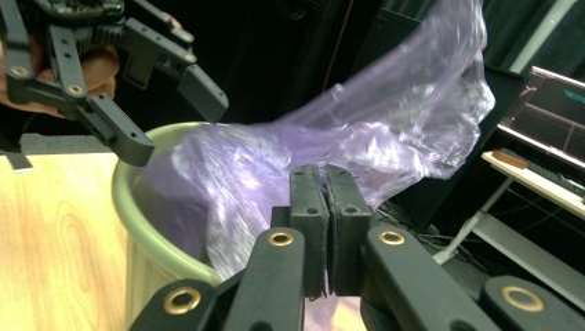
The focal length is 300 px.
What is the true 3D distance from pixel <174, 268> to pixel <537, 87>?
[A] 2.9 metres
[B] 2.0 metres
B

Which of pixel <157, 133> and pixel <537, 87> is the camera farther from?
[A] pixel <537, 87>
[B] pixel <157, 133>
A

Depth of pixel <569, 225> from the viewer?
[A] 3.6 metres
[B] 5.3 metres
[C] 1.6 metres
[D] 2.4 metres
C

Any idea how far pixel <157, 133> is from pixel <522, 166>?
[A] 1.7 metres
[B] 2.3 metres
A

